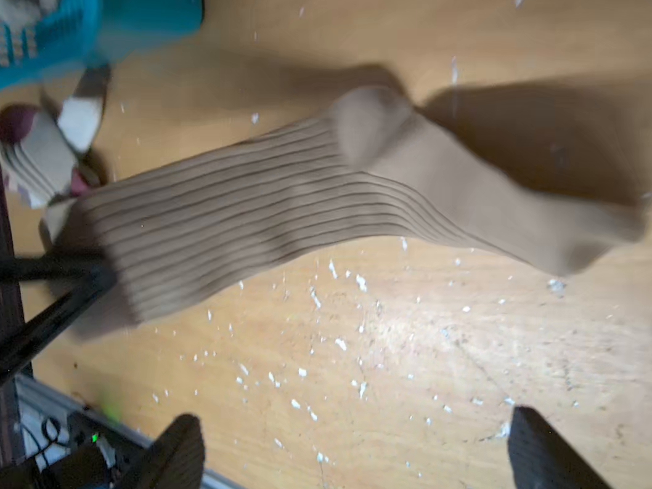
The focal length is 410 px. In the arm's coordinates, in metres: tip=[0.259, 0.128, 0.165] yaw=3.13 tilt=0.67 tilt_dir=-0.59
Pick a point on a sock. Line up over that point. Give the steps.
Sock: at (324, 196)
Spot straight below the gripper: (506, 269)
Offset right in the picture ≈ -0.091 m
Offset up in the picture ≈ 0.036 m
Picture right, in the arm's axes = (cos(yaw), sin(yaw)) = (cos(3.13), sin(3.13)) = (-1.000, 0.012)
Picture up, in the arm's axes = (-sin(yaw), cos(yaw)) = (-0.012, -1.000)
Move = offset right · picture right + offset up · picture up = -0.091 · (-1.000, 0.012) + 0.036 · (-0.012, -1.000) = (0.091, -0.037) m
Target = tip + move = (0.259, 0.128) + (0.091, -0.037) = (0.350, 0.091) m
Distance to move = √(0.091² + (-0.037)²) = 0.098 m
Already lined up (within 0.02 m)? 0.098 ≥ 0.02, so no
